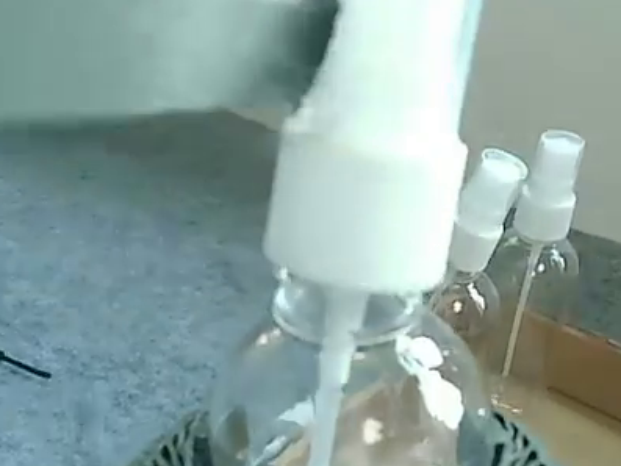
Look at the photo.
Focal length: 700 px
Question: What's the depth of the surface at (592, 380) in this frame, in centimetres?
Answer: 32.7 cm

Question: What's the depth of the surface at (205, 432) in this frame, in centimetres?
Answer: 10.7 cm

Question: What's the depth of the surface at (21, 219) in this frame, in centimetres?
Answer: 47.7 cm

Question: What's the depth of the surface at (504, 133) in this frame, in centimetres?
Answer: 48.7 cm

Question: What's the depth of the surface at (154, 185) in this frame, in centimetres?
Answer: 52.1 cm

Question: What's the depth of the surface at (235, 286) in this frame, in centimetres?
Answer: 41.8 cm

